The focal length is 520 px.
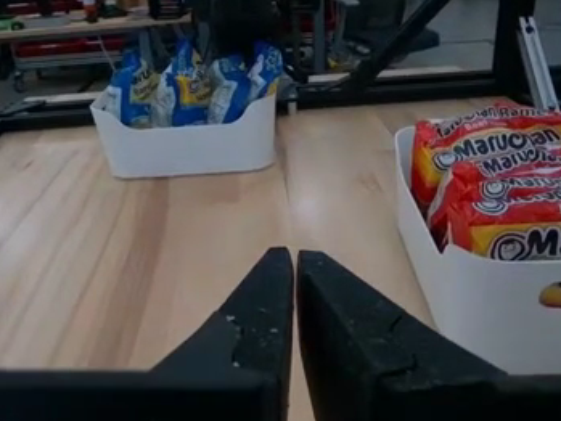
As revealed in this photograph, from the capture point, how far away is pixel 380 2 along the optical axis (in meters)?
3.698

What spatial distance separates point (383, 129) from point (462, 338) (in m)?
0.373

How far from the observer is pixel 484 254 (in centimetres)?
26.2

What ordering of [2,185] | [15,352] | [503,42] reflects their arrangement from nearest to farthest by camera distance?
1. [15,352]
2. [2,185]
3. [503,42]

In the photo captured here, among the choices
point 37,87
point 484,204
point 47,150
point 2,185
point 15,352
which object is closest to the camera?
point 484,204

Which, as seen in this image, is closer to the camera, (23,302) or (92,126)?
(23,302)

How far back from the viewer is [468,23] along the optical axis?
156.26 inches

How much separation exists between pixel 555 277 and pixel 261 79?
0.337m

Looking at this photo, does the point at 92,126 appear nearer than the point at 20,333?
No

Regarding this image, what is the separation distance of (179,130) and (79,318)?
235mm

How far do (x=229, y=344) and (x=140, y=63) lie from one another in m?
0.543

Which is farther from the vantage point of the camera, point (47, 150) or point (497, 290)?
point (47, 150)

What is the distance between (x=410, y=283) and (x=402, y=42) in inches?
18.22

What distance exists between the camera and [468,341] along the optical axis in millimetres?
300

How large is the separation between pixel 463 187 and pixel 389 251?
0.414ft

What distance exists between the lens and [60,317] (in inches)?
13.84

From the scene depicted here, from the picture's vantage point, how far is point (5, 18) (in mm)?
3304

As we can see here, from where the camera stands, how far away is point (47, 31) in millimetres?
2934

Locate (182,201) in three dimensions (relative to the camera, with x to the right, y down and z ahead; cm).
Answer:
(-9.4, -0.9, 49.1)

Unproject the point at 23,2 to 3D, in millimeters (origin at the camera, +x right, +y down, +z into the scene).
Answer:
(-1807, -1461, 3478)

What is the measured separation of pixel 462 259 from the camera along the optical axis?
27.3cm

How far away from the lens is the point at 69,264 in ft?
1.338

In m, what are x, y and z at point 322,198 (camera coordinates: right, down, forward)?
(0.038, -0.012, 0.486)
